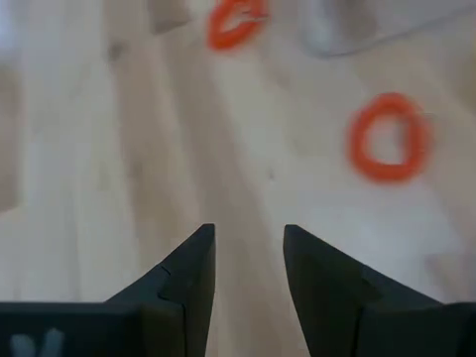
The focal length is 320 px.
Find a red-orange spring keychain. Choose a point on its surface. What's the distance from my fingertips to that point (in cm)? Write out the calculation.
Where the fingertips would meet: at (250, 235), depth ≈ 10.9 cm
Red-orange spring keychain: at (223, 39), depth ≈ 25.6 cm
Forward = object depth - fingertip depth = 25.6 - 10.9 = 14.7 cm
Right of the fingertips ≈ -0.7 cm
Down from the fingertips ≈ -13.1 cm
Distance = sqrt(forward^2 + right^2 + down^2) = sqrt(14.7^2 + (-0.7)^2 + (-13.1)^2) = 19.7 cm
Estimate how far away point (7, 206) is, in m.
0.245
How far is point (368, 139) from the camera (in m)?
0.198
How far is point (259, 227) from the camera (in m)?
0.195
